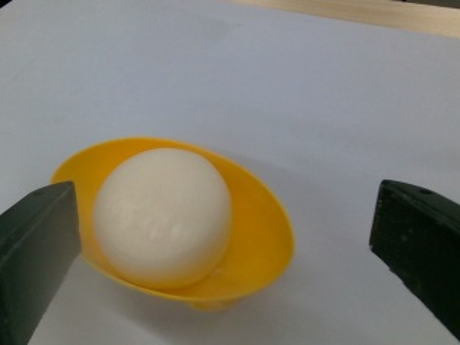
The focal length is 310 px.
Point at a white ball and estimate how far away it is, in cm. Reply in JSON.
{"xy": [163, 204], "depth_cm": 14.0}
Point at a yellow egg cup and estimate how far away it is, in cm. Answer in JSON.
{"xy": [258, 256], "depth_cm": 14.5}
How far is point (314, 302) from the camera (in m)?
0.17
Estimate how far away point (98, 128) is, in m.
0.26
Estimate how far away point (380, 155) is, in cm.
20.5
